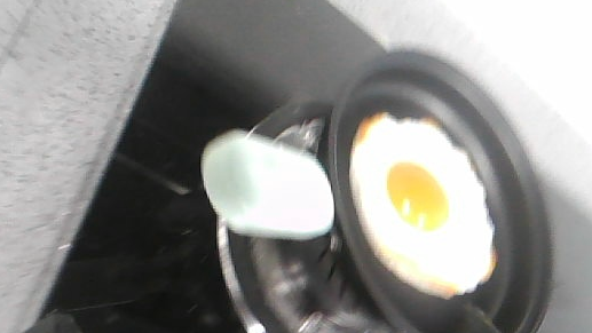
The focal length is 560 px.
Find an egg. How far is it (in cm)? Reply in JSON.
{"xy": [417, 191], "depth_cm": 29.8}
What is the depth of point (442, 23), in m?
0.476
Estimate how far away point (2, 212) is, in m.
0.241
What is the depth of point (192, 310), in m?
0.281
